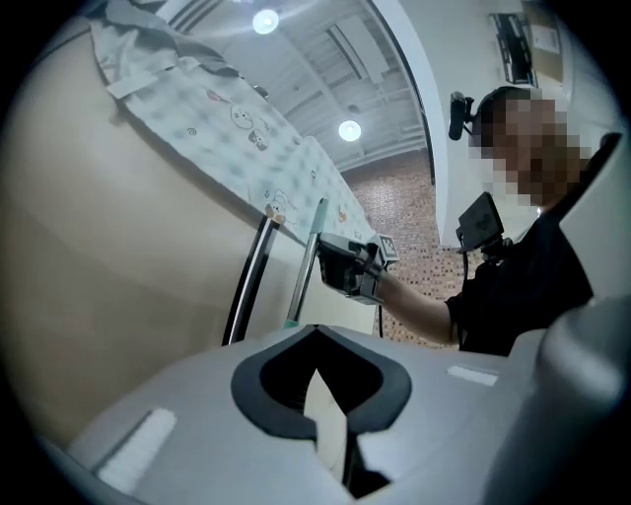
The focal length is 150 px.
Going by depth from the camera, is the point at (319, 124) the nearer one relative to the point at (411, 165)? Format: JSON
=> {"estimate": false}
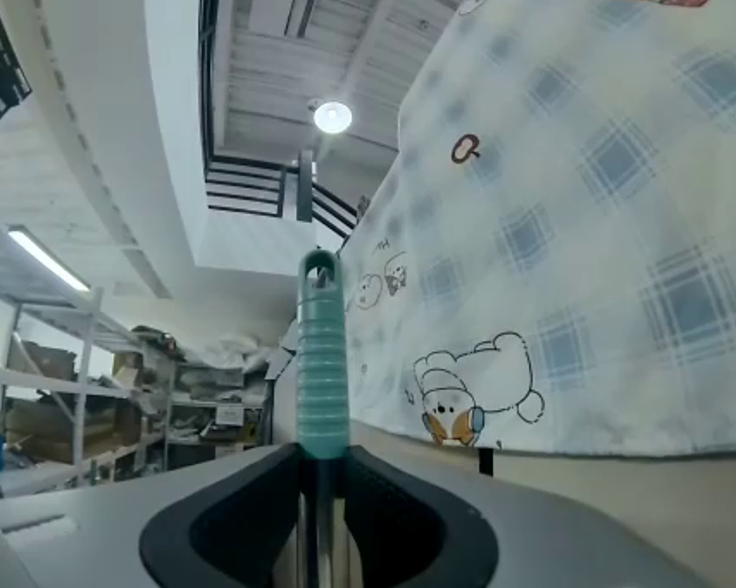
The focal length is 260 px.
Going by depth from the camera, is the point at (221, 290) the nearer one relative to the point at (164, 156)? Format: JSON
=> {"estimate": false}
